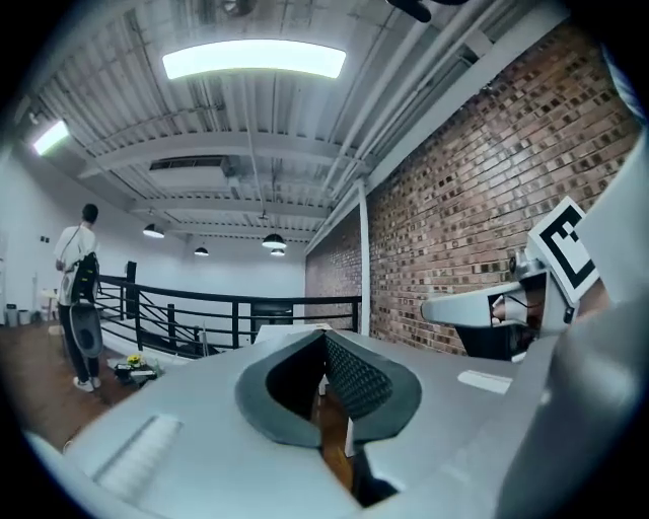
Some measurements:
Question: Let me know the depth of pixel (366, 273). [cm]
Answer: Pixel (366, 273) sits about 174.0cm away.

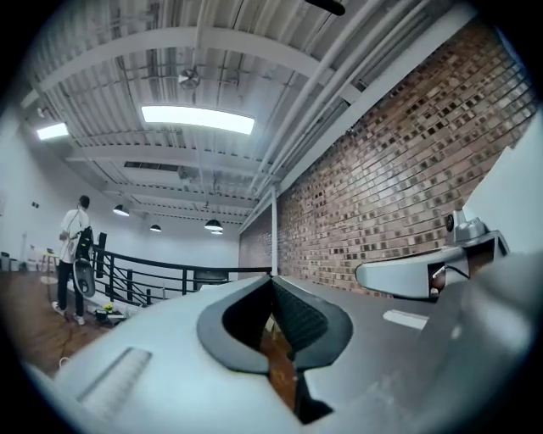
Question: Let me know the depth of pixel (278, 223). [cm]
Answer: Pixel (278, 223) sits about 253.0cm away.

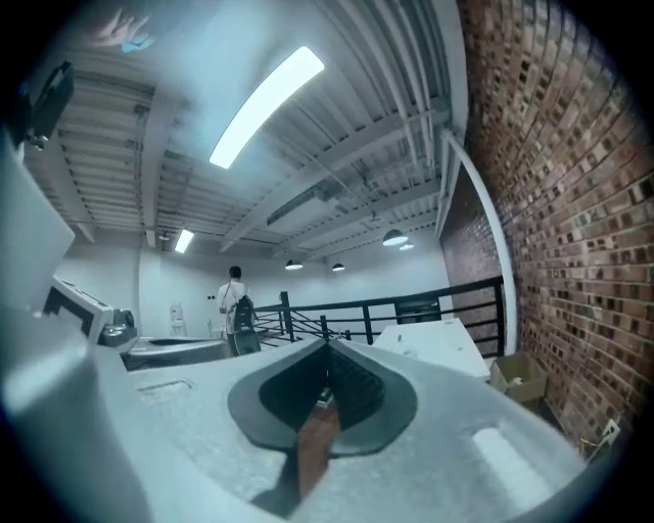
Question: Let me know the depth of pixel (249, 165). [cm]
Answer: Pixel (249, 165) sits about 184.5cm away.

